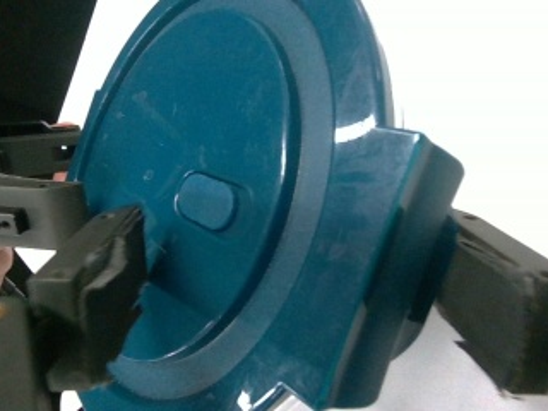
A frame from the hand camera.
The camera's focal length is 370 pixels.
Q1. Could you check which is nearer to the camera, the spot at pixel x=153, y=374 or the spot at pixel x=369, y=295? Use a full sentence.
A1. Between the spot at pixel x=153, y=374 and the spot at pixel x=369, y=295, the one more in the foreground is the spot at pixel x=369, y=295.

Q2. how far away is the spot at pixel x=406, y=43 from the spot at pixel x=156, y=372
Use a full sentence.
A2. The actual distance between the spot at pixel x=156, y=372 and the spot at pixel x=406, y=43 is close to 140 mm.

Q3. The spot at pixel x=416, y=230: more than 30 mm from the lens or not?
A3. Yes.

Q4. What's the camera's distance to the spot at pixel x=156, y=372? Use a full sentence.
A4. Relative to the camera, the spot at pixel x=156, y=372 sits at a depth of 84 mm.

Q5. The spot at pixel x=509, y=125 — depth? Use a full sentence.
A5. From the viewpoint of this photo, the spot at pixel x=509, y=125 is 117 mm away.

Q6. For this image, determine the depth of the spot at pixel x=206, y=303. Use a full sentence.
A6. The z-distance from the camera to the spot at pixel x=206, y=303 is 81 mm.

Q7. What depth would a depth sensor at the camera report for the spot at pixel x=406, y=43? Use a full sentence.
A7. The estimated depth of the spot at pixel x=406, y=43 from the camera is 145 mm.

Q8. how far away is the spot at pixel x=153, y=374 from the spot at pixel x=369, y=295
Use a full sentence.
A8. The spot at pixel x=369, y=295 and the spot at pixel x=153, y=374 sit about 55 mm from each other.

